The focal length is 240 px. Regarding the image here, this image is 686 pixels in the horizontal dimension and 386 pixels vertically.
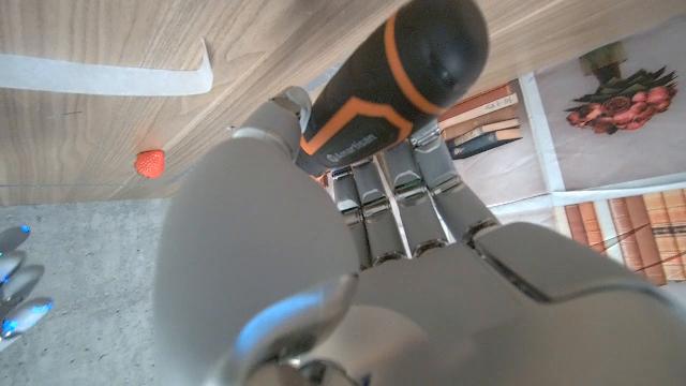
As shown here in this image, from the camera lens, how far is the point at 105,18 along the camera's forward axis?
16.8 centimetres

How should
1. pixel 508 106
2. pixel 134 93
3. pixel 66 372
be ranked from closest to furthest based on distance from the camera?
1. pixel 134 93
2. pixel 508 106
3. pixel 66 372

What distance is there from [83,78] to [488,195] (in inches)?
20.99

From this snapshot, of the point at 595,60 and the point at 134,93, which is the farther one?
the point at 595,60

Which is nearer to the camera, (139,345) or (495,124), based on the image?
(495,124)

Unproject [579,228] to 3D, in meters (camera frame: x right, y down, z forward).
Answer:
(0.343, 0.039, 0.338)

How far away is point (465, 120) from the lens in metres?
0.425

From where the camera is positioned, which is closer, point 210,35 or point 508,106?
point 210,35

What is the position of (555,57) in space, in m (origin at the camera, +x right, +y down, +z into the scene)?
(0.306, -0.183, 0.334)

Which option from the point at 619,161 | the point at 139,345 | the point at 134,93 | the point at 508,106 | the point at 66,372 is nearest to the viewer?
the point at 134,93

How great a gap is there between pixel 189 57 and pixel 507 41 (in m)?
0.344

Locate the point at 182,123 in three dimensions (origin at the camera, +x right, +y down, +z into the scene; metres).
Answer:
(-0.219, -0.098, 0.337)

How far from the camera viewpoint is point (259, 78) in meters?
0.266

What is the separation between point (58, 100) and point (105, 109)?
36 mm

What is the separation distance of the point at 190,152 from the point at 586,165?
0.638m

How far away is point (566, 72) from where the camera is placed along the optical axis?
0.346 m

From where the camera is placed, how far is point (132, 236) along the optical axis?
75.5 cm

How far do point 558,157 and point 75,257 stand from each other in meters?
1.109

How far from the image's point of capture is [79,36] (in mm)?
178

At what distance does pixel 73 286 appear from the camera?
64.6cm

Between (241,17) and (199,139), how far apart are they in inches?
10.67

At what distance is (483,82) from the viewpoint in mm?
374

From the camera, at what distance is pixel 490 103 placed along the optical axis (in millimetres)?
404
